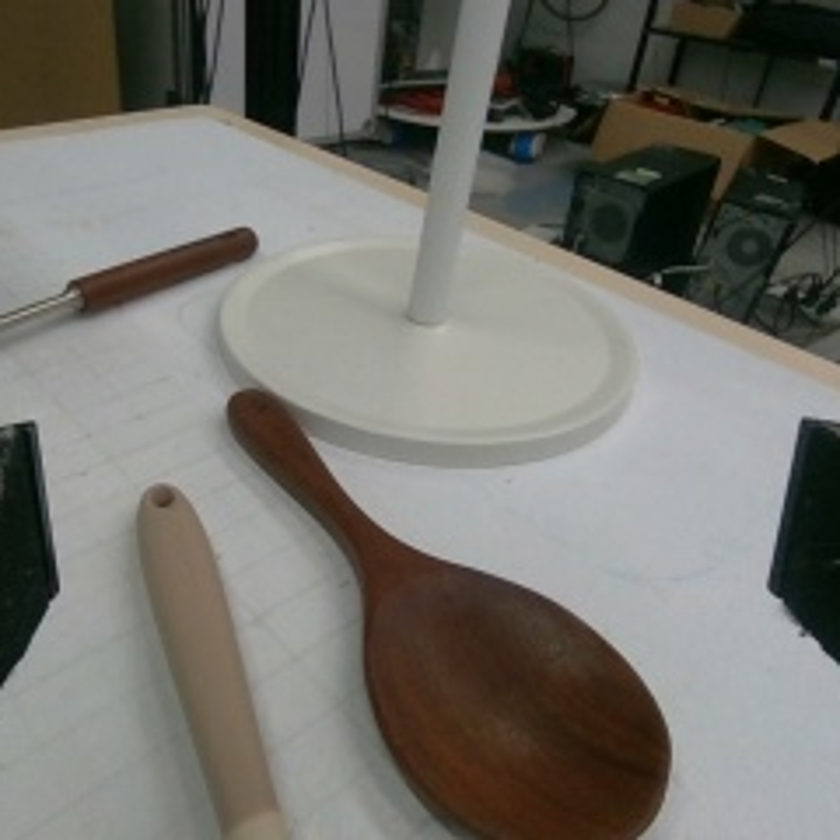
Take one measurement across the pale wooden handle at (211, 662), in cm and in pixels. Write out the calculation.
Real size ~ 1.9 cm
Opposite edges: (173, 673), (240, 655)
Size in pixels = sqrt((240 - 173)**2 + (673 - 655)**2) = 69 px
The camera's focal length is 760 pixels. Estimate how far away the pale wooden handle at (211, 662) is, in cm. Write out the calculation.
Distance = focal length * real size / size in pixels = 760 * 1.9 / 69 = 20.9 cm
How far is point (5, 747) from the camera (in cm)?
20.0
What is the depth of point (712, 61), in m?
2.782
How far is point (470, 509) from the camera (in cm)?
28.8
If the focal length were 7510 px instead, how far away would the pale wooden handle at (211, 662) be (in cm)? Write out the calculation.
Distance = focal length * real size / size in pixels = 7510 * 1.9 / 69 = 206.8 cm
